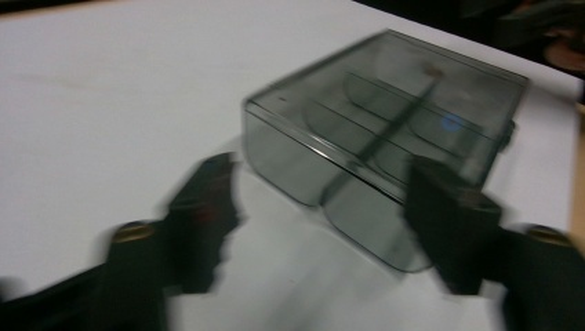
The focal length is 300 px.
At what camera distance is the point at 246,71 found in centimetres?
28.6

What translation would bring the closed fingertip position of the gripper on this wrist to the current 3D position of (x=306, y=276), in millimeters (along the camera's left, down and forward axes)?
(3, 47, 34)

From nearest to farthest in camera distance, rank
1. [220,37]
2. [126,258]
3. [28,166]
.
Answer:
[126,258] → [28,166] → [220,37]

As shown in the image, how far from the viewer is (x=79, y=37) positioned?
0.978 ft

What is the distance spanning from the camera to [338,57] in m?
0.23

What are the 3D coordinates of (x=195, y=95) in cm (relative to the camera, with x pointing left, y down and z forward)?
(8.0, -5.8, 24.7)

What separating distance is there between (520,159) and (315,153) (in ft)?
0.63

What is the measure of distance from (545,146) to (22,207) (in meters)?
0.37

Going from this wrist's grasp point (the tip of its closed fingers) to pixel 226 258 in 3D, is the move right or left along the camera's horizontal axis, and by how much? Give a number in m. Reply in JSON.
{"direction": "left", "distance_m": 0.042}

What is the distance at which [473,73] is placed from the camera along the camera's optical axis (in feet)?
0.80

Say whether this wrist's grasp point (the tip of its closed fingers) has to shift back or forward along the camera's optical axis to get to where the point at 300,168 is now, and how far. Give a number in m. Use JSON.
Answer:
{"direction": "forward", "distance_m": 0.048}

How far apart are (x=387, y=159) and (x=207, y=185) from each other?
0.16 metres

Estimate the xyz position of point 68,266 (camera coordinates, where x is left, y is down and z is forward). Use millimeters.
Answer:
(104, 47, 138)

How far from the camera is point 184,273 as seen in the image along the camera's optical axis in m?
0.07

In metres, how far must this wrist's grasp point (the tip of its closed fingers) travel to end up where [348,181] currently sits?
0.03

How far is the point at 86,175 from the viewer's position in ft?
0.58

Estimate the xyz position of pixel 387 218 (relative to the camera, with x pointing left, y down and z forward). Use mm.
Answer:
(-44, 25, 141)

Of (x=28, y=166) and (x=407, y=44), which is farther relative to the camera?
(x=407, y=44)

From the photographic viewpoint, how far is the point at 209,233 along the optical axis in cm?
7.4

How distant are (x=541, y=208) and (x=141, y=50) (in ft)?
1.18

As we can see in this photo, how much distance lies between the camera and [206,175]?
0.08 metres

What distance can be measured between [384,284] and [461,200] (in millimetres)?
95

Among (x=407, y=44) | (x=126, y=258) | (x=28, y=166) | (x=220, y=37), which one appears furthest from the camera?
(x=220, y=37)

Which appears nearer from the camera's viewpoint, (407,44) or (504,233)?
(504,233)

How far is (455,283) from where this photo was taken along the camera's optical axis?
71 millimetres

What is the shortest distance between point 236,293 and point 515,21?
27.0 centimetres

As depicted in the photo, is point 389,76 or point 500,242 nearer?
point 500,242
